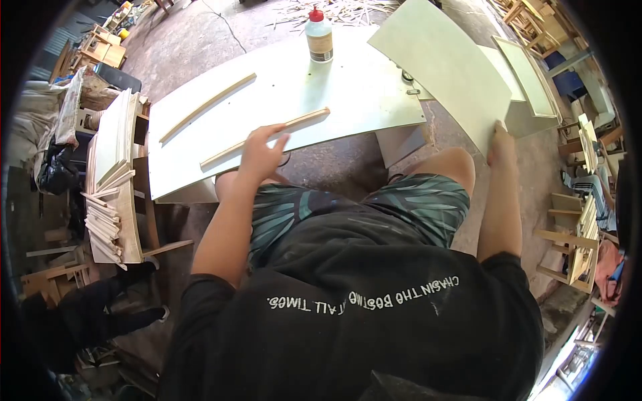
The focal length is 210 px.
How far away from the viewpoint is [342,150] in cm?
100.7

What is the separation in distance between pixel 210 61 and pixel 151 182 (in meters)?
1.087

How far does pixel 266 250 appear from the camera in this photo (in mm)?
449

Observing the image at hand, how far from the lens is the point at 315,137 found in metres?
0.510

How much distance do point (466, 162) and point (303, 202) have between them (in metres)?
0.448

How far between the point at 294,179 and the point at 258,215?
0.587m

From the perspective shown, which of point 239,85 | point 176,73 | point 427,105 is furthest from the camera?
point 176,73

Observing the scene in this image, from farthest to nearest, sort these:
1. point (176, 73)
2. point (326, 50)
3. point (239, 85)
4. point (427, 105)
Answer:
point (176, 73) > point (427, 105) > point (239, 85) > point (326, 50)

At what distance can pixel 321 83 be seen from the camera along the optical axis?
50.7 centimetres

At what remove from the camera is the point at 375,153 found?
3.282 ft

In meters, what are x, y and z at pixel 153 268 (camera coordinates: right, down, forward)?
(-1.251, 0.474, 1.175)

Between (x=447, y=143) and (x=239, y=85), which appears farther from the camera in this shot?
(x=447, y=143)

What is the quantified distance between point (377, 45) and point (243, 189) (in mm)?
405

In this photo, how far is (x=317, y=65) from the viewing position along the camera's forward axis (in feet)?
1.643

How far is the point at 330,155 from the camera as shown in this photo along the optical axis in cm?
101.4

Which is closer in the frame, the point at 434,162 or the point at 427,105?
the point at 434,162

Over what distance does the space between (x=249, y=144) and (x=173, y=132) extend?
41.7 cm

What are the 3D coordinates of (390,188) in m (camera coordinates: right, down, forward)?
(0.191, -0.048, 0.500)

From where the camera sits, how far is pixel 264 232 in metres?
0.465

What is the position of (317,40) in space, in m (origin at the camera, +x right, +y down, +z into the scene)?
(0.005, -0.427, 0.402)

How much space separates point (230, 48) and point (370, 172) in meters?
1.294

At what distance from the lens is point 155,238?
841 mm
